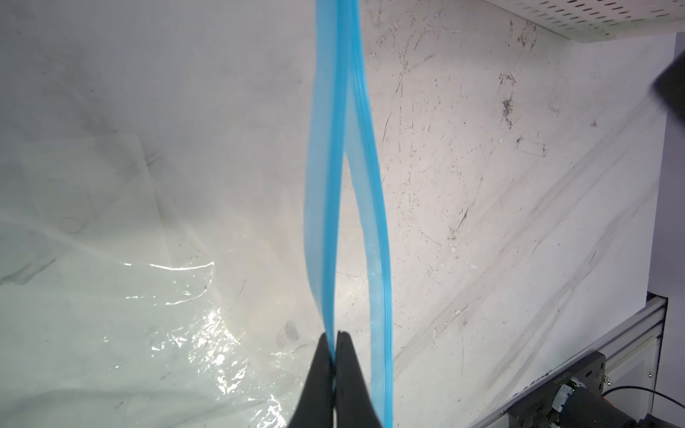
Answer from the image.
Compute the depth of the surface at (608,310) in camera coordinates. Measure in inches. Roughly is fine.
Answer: Roughly 14 in.
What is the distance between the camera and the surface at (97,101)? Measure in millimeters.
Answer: The depth is 129 mm.
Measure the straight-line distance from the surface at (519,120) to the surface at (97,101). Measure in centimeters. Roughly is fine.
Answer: It's about 34 cm.
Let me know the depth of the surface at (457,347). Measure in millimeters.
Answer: 255 mm, roughly.
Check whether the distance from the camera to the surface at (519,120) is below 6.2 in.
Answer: no
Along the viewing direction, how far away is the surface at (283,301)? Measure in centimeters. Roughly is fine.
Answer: 18 cm.
